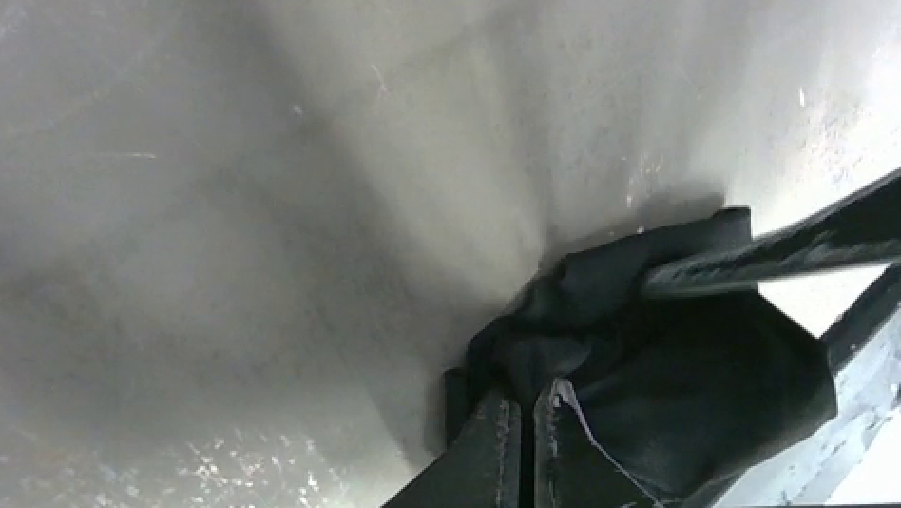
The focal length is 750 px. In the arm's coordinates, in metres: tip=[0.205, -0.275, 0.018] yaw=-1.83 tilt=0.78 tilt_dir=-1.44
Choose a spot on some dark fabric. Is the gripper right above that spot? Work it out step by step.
Dark fabric: at (694, 389)
Going straight down, the gripper lands at: (496, 370)
Offset right in the image ≈ 0.029 m
Offset up in the image ≈ -0.004 m
Image right, in the arm's axes = (cos(yaw), sin(yaw)) = (cos(-1.83), sin(-1.83)) = (-0.256, -0.967)
Image up, in the arm's axes = (-sin(yaw), cos(yaw)) = (0.967, -0.256)
Move = offset right × image right + offset up × image up = 0.029 × (-0.256, -0.967) + (-0.004) × (0.967, -0.256) = (-0.011, -0.027) m
Goal = tip + move = (0.205, -0.275) + (-0.011, -0.027) = (0.194, -0.302) m
Length of the move = √((-0.011)² + (-0.027)²) = 0.029 m
Lined up (within 0.02 m)? 0.029 ≥ 0.02, so no
